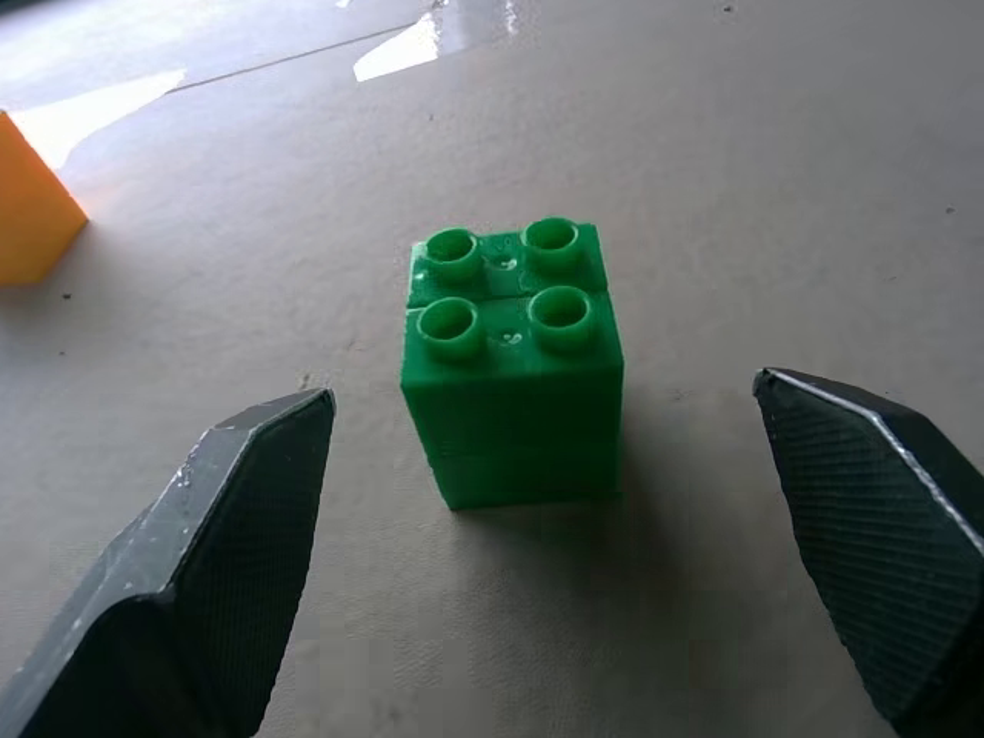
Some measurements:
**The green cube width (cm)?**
3.3 centimetres

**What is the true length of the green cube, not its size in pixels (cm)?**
5.0 centimetres

